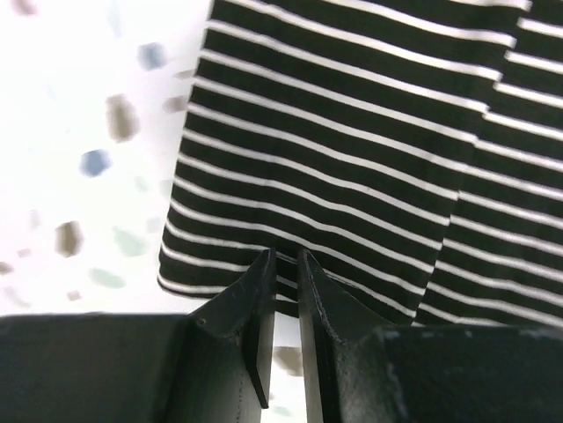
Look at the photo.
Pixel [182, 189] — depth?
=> Approximately 149 millimetres
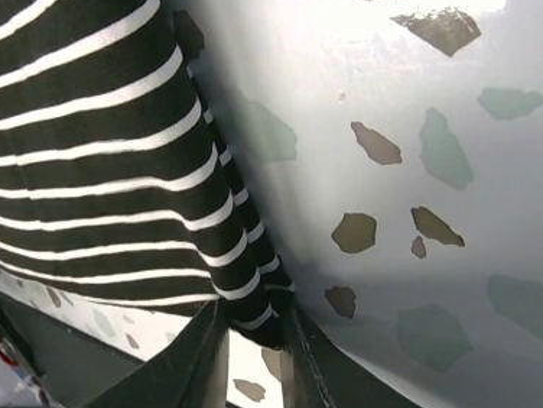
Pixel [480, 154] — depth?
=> Approximately 87 millimetres
